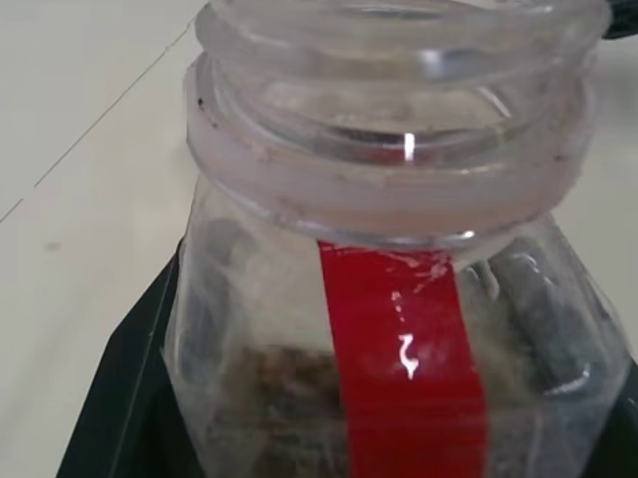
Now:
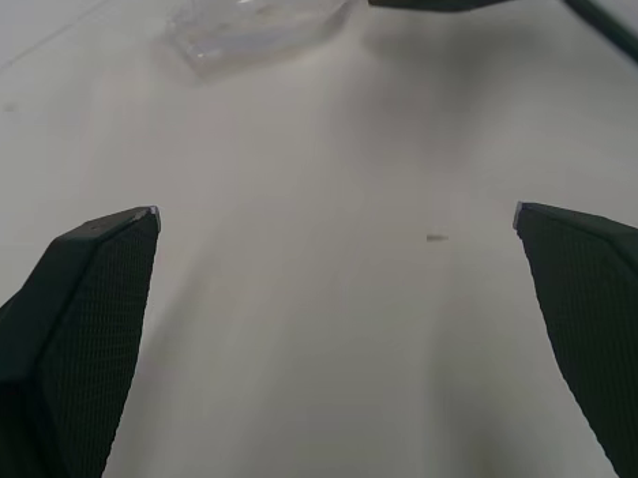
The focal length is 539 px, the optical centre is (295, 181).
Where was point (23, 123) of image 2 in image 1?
[70, 264]
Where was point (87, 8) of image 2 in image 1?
[96, 113]
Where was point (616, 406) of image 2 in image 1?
on the gripper
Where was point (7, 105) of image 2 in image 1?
[45, 242]
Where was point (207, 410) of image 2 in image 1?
out of view
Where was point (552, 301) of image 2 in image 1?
on the gripper
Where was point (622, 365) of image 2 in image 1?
on the gripper
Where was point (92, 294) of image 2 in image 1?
on the gripper
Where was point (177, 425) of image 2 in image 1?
out of view
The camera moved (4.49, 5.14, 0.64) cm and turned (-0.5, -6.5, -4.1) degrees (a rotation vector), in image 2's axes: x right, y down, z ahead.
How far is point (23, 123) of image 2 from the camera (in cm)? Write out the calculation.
Match in image 1: (70, 264)
Lens distortion: small
Without the rotation = (70, 264) rotated by (0.5, 6.5, 4.1) degrees = (134, 242)
Disparity in y = 242 - 123 = 119 px
Pixels from centre = 242 - 181 = 61 px
Depth = (focal length × move down - pixels from centre × move ahead) / disparity = (539 × 5.14 - 61 × 0.64) / 119 = (2770.46 - 39.04) / 119 = 2731.42 / 119 = 23.0 cm
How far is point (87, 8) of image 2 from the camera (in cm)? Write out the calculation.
Match in image 1: (96, 113)
Lens distortion: small
Without the rotation = (96, 113) rotated by (0.5, 6.5, 4.1) degrees = (168, 99)
Disparity in y = 99 - 8 = 91 px
Pixels from centre = 99 - 181 = -82 px
Depth = (focal length × move down - pixels from centre × move ahead) / disparity = (539 × 5.14 - (-82) × 0.64) / 91 = (2770.46 - (-52.48)) / 91 = 2822.94 / 91 = 31.0 cm
